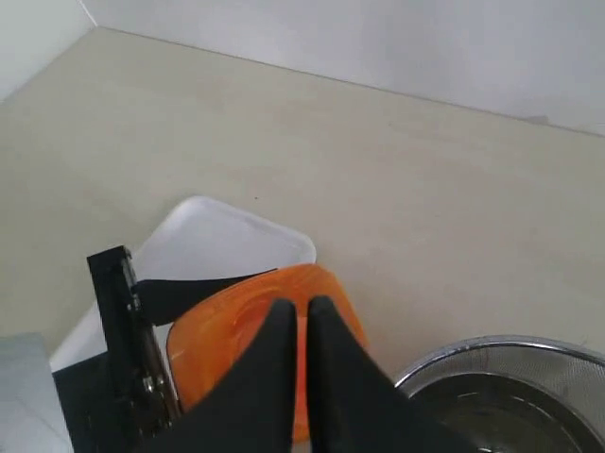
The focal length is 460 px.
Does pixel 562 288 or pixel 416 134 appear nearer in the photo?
pixel 562 288

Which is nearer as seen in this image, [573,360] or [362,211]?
[573,360]

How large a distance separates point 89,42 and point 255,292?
0.889 m

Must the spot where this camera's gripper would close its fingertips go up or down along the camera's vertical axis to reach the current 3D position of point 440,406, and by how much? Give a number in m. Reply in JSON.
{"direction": "down", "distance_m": 0.098}

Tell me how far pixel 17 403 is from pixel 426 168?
0.434 meters

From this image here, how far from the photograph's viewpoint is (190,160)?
622 mm

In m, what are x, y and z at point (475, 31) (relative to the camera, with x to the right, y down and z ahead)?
(0.169, -0.171, 0.457)

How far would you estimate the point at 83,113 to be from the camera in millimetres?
768

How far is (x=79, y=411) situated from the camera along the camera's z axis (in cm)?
22.3

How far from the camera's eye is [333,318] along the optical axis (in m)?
0.103

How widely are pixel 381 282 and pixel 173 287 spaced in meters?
0.241

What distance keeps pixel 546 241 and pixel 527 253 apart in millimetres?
22

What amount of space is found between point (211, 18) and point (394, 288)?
48.2cm

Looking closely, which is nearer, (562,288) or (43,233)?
(562,288)

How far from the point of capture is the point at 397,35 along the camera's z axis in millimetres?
513

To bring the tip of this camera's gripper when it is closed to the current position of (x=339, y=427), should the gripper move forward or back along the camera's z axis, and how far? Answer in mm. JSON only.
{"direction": "back", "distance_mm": 56}

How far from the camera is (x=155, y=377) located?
23.1cm

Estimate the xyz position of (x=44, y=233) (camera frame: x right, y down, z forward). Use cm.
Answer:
(-33.1, 3.5, 60.8)

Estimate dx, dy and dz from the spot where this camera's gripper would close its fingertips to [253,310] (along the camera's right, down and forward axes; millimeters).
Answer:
(-21, 15, 92)

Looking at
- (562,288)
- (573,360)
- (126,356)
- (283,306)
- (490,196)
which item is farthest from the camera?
(490,196)

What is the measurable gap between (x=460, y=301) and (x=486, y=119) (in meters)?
0.232

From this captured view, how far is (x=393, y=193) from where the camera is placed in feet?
1.653

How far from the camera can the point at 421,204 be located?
0.486 meters

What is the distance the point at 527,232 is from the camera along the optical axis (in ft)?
1.427

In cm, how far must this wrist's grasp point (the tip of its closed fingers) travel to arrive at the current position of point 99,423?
15.2

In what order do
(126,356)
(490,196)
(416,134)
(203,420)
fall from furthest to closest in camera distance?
(416,134)
(490,196)
(126,356)
(203,420)

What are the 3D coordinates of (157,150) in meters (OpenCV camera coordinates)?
(-0.201, -0.079, 0.655)
